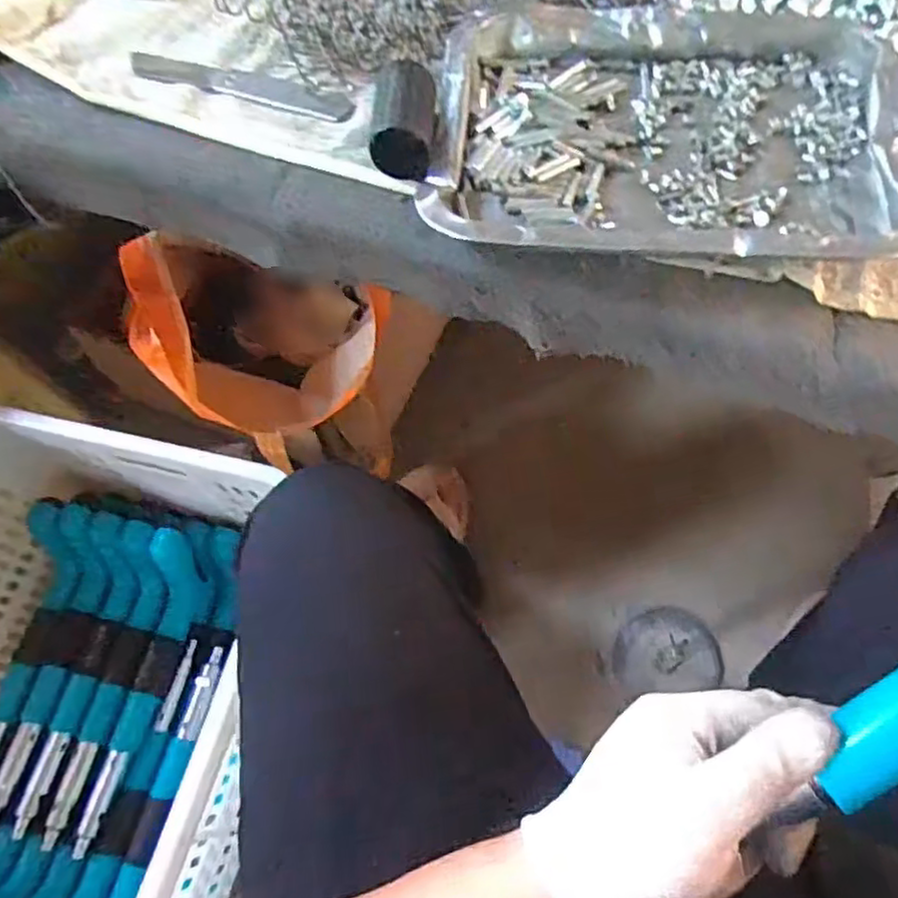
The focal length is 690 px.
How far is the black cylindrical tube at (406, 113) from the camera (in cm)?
38.2
